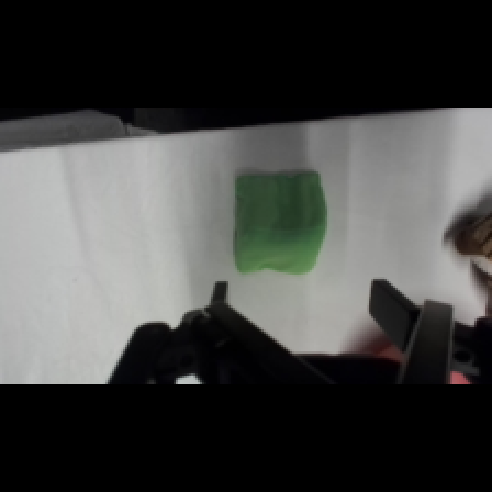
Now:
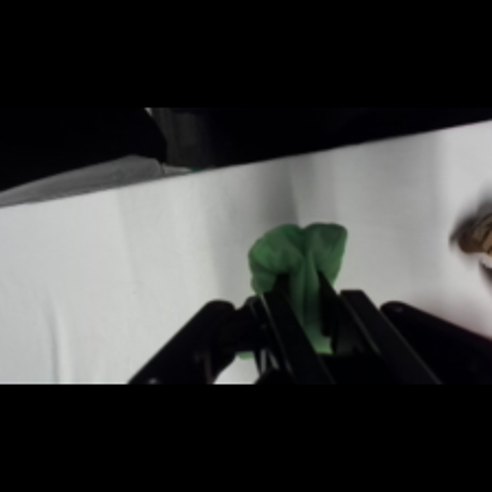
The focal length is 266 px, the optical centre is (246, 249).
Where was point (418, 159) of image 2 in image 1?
[423, 141]
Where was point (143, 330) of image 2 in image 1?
[87, 324]
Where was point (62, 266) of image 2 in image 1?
out of view
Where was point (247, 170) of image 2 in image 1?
[221, 136]
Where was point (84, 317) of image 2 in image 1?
[10, 306]
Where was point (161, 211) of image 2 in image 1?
[109, 181]
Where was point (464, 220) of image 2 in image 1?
[462, 217]
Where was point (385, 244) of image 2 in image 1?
[375, 238]
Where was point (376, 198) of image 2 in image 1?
[371, 184]
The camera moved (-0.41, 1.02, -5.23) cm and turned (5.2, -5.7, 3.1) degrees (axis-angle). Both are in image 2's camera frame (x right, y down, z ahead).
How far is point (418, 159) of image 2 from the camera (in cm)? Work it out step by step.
Same point in image 1: (423, 141)
Lens distortion: small
Corrected for the turn = (423, 141) rotated by (-5.2, 5.7, -3.1) degrees = (451, 151)
Parallax in x = 451 - 418 = 33 px
Pixels from centre = 451 - 246 = 205 px
Depth = (focal length × move right - pixels from centre × move ahead) / parallax = (266 × (-0.41) - 205 × (-5.23)) / 33 = (-109.06 - (-1072.15)) / 33 = 963.09 / 33 = 29.2 cm
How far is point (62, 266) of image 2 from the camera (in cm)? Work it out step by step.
Same point in image 1: out of view, so can't triangulate
Estimated depth ≈ 34.8 cm
